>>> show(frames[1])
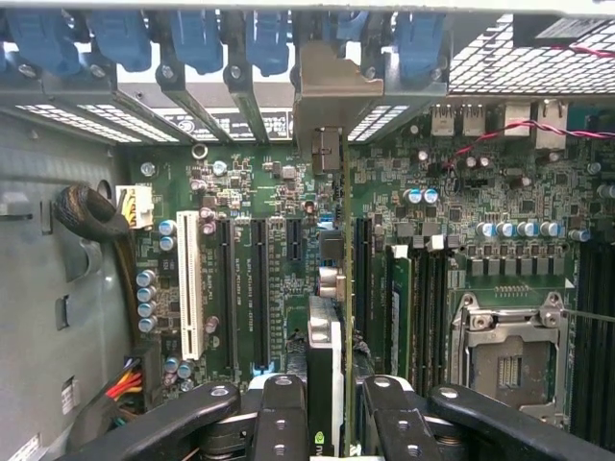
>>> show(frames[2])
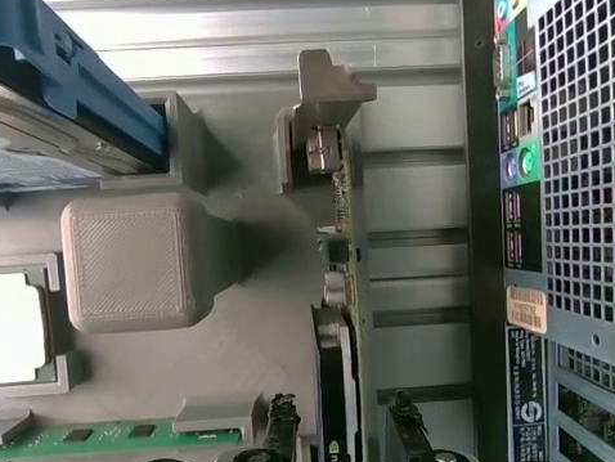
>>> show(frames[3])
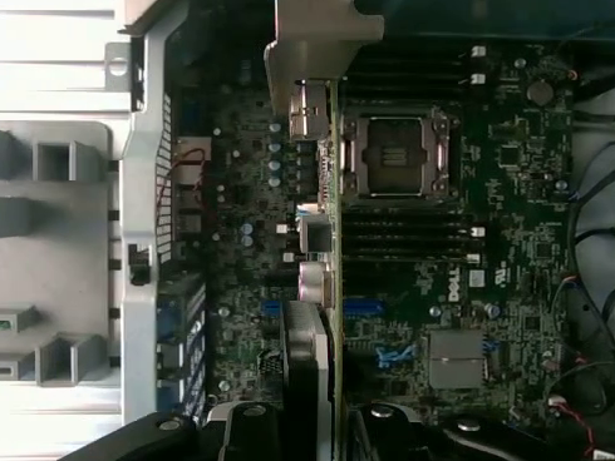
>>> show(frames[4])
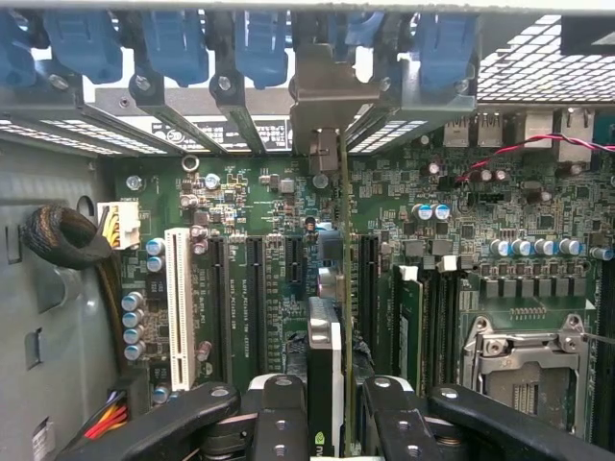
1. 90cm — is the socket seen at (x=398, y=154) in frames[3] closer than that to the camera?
yes
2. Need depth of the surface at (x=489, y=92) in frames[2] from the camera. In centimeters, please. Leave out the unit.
23.4
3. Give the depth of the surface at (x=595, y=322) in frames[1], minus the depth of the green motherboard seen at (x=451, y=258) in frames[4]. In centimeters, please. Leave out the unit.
4.3
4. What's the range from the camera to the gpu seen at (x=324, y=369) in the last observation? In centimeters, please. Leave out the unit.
12.5
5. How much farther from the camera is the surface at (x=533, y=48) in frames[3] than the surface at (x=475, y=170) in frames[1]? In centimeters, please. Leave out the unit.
16.1
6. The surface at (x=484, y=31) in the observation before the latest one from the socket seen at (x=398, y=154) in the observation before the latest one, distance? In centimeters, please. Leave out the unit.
11.1
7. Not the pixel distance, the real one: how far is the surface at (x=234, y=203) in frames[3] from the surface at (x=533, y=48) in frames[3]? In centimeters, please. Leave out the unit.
26.3
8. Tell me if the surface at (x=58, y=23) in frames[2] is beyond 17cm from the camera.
no
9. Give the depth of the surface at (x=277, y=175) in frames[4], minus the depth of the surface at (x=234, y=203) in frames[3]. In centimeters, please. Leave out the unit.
-17.2
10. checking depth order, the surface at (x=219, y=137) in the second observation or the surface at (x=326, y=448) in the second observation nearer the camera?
surface at (x=326, y=448) in the second observation
